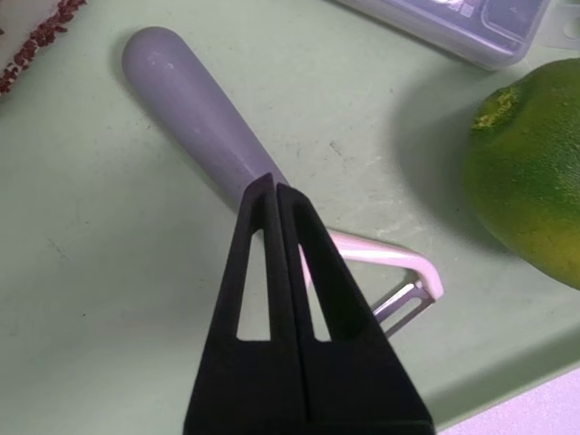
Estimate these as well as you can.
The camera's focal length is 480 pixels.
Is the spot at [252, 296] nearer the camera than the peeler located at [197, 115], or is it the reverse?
I'd say the peeler located at [197, 115].
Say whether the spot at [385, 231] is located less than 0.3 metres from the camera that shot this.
yes
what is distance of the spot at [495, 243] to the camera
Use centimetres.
Close to 19.7 centimetres.
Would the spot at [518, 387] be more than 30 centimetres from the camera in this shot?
no
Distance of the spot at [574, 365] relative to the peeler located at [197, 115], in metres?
~0.174 metres
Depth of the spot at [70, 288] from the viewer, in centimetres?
Maybe 17.3 centimetres.
